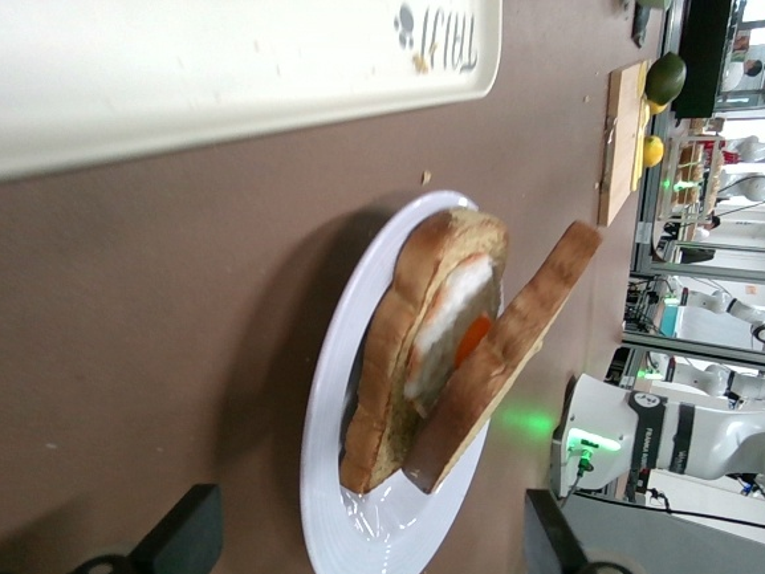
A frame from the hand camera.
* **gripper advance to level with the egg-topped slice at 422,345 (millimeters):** 76
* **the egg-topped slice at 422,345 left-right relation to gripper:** right
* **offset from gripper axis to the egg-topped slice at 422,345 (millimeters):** right: 18 and up: 46
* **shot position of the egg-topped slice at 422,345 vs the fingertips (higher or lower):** higher
